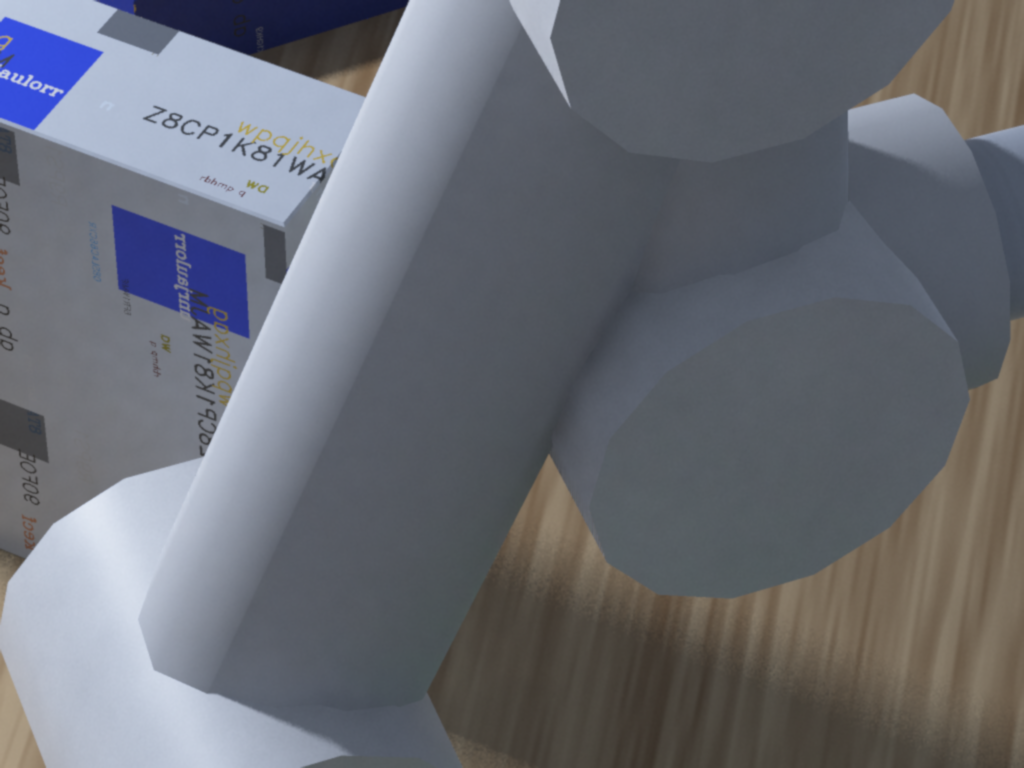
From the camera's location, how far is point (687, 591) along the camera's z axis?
3.488 feet

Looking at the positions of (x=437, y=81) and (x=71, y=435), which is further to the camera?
(x=71, y=435)

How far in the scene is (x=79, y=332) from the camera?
1.212 metres

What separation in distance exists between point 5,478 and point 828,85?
407 mm

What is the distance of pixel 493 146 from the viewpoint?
0.969 metres

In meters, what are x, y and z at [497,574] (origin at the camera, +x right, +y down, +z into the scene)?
(-0.004, 0.059, 1.299)

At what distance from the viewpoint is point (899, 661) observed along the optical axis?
4.186ft

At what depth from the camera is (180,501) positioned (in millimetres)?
1117

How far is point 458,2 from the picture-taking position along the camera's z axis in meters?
0.963

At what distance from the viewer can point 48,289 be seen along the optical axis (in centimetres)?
120.6

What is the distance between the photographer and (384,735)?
1070mm

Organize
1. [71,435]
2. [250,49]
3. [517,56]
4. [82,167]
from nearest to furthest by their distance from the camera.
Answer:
1. [517,56]
2. [82,167]
3. [71,435]
4. [250,49]

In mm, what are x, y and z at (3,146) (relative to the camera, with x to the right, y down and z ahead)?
(-142, -66, 1173)

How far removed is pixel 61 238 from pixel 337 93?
89 millimetres

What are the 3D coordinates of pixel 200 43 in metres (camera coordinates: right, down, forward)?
(-0.088, -0.096, 1.189)

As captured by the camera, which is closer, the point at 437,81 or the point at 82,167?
the point at 437,81

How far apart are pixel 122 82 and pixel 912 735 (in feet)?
1.007

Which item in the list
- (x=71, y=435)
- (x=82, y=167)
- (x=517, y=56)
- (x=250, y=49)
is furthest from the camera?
(x=250, y=49)

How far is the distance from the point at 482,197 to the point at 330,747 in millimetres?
163

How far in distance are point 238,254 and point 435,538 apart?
150 millimetres

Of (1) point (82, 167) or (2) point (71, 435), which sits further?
(2) point (71, 435)

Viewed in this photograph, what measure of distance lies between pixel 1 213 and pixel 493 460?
0.748 feet

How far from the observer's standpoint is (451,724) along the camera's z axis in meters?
1.257
